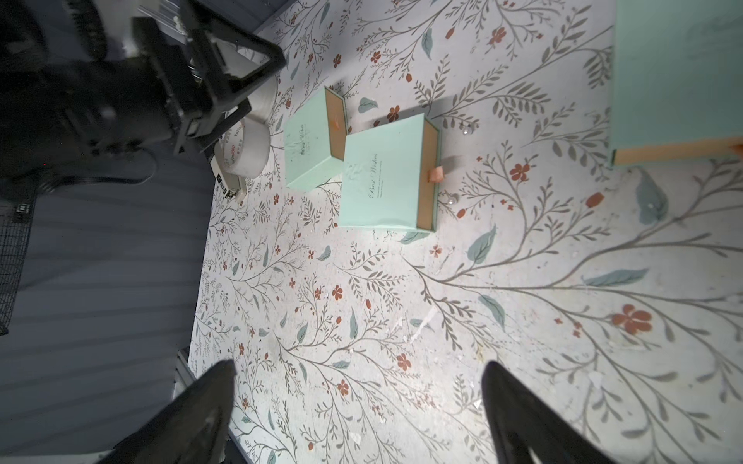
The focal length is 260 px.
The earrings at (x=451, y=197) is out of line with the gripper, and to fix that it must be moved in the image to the left.
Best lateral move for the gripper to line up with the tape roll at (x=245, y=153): left.
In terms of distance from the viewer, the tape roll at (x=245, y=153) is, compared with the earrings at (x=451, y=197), farther.
